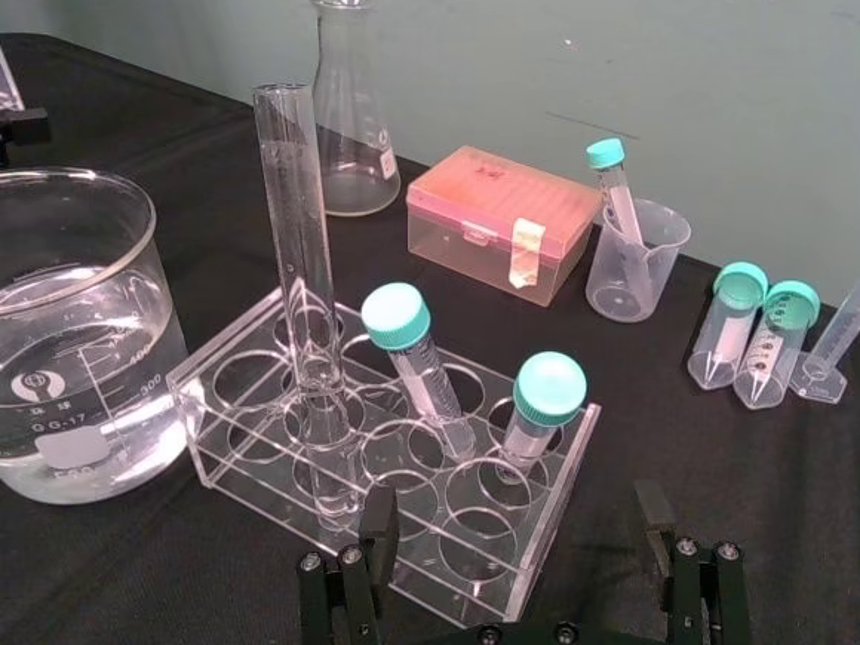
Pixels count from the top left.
How wide is the test tube at (739,288) where the fingers would close on it?
[A] 0.051 m [B] 0.031 m
B
I'd like the distance from the camera to the test tube at (739,288).
[A] 3.852 m [B] 0.864 m [C] 0.409 m [D] 1.825 m
C
